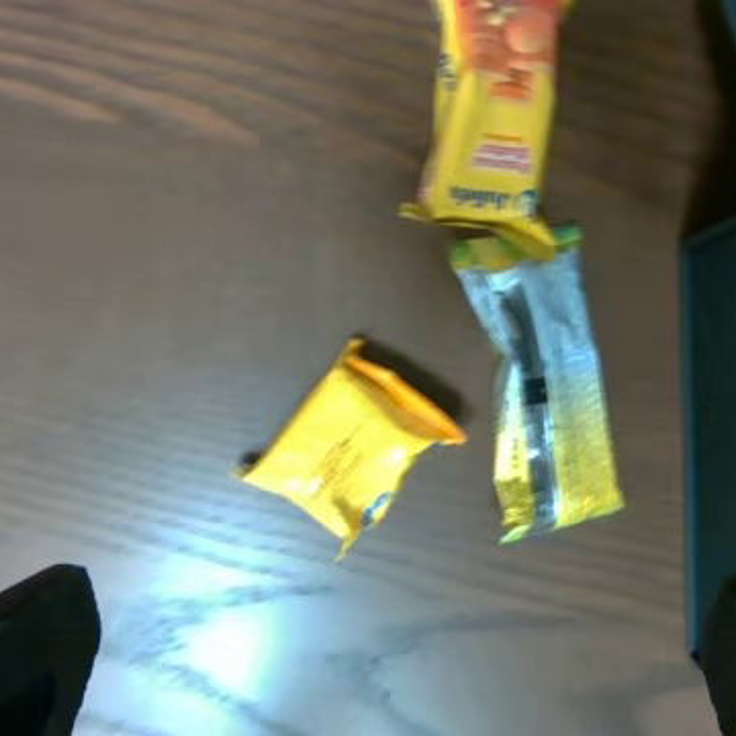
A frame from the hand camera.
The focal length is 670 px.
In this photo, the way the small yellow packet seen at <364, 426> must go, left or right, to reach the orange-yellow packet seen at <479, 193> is right.
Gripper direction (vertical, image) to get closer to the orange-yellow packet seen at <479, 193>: up.
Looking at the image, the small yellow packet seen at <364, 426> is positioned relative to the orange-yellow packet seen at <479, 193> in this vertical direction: down.
